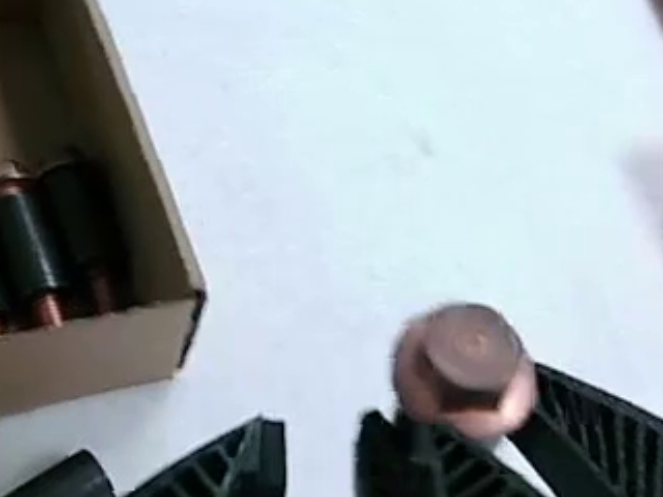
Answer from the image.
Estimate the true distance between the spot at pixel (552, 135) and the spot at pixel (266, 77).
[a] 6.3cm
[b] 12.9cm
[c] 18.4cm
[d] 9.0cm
b
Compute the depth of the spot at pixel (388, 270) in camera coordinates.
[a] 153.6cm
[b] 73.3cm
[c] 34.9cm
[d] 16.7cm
c
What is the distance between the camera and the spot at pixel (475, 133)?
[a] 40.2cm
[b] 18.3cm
a
